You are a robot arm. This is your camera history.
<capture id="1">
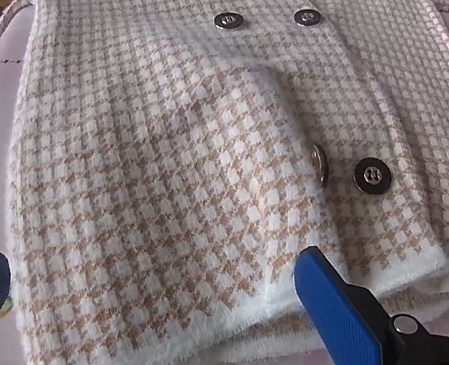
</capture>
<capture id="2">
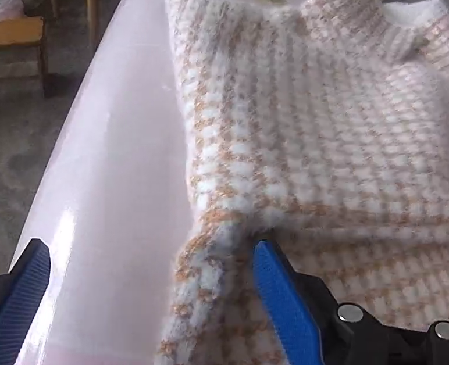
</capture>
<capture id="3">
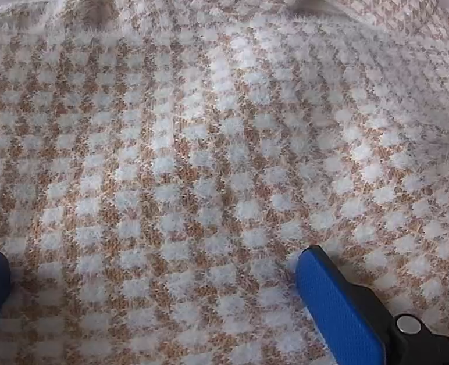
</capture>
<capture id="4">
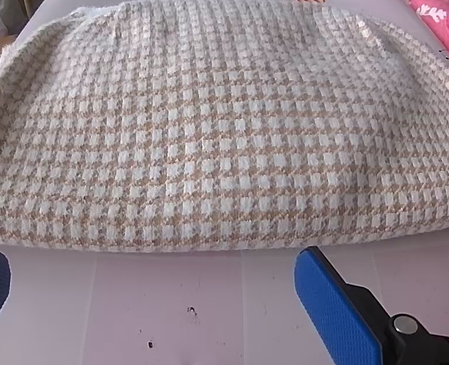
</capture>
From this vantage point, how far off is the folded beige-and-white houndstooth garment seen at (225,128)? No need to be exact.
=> 0.23 metres.
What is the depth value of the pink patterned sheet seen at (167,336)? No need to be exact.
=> 0.20 metres.
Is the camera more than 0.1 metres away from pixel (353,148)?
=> Yes.
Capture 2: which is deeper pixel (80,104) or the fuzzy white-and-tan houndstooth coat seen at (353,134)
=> Pixel (80,104).
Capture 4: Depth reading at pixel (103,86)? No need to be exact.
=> 0.25 metres.
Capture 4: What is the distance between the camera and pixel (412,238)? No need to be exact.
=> 0.25 metres.
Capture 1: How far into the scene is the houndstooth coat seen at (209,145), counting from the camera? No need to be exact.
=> 0.22 metres.
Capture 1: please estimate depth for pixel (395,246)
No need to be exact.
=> 0.19 metres.
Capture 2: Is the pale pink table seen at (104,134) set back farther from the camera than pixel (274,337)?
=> Yes.
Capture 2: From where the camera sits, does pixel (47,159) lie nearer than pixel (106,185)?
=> No.
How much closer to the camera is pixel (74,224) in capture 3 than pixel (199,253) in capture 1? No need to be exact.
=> 0.08 metres.
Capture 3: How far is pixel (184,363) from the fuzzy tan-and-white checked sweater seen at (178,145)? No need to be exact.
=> 0.07 metres.
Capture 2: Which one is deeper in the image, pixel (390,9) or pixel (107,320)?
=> Pixel (390,9).
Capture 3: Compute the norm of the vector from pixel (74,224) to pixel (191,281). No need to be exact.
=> 0.04 metres.
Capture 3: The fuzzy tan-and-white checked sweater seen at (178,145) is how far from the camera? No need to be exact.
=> 0.13 metres.
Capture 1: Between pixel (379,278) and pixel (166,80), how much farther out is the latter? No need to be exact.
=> 0.06 metres.
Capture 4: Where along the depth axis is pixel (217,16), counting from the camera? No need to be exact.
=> 0.30 metres.
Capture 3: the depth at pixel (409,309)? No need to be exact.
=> 0.10 metres.
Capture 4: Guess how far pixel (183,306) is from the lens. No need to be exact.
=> 0.21 metres.
